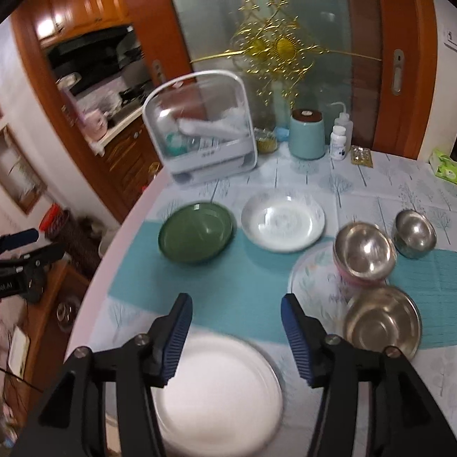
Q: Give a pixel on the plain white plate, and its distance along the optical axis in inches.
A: column 218, row 390, 11.2 in
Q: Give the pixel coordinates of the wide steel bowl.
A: column 381, row 322
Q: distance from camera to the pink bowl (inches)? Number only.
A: 13.4
